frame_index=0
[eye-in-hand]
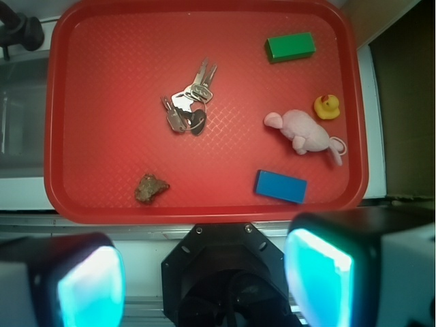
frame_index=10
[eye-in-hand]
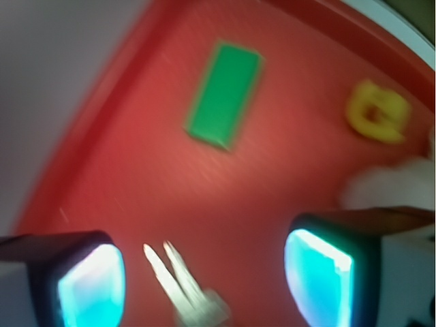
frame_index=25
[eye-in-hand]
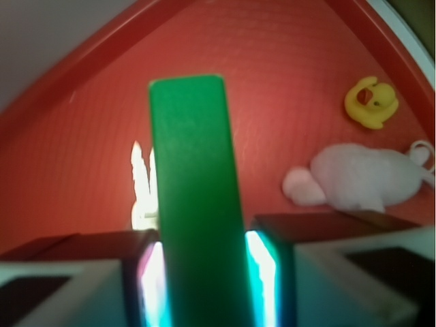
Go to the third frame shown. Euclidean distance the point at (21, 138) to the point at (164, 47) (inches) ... 5.8
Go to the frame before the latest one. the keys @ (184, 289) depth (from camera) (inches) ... 6.1
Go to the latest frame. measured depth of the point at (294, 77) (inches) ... 6.6
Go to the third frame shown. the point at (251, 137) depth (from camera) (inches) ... 6.6
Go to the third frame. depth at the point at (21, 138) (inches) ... 7.3
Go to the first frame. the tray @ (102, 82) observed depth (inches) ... 11.6
